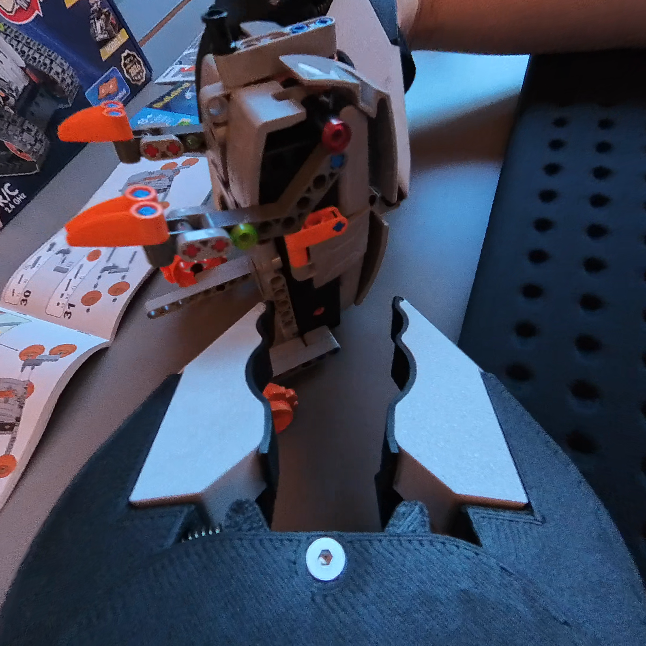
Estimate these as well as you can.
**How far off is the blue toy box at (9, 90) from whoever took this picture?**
~12.1 inches

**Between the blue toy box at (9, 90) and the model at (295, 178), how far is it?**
~14.7 inches

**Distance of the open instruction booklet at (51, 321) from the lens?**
~9.7 inches

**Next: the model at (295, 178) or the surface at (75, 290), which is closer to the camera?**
the model at (295, 178)

